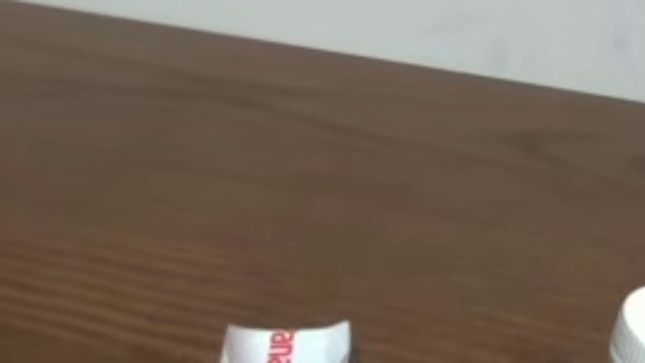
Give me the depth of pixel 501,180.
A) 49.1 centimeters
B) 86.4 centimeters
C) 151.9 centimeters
A)
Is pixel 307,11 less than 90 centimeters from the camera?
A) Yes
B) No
A)
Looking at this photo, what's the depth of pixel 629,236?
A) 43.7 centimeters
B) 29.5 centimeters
A)
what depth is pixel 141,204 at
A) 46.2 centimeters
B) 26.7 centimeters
A)
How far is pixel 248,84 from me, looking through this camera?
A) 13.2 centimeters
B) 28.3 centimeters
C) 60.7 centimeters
C)
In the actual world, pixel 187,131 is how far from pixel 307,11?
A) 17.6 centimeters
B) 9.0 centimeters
A)
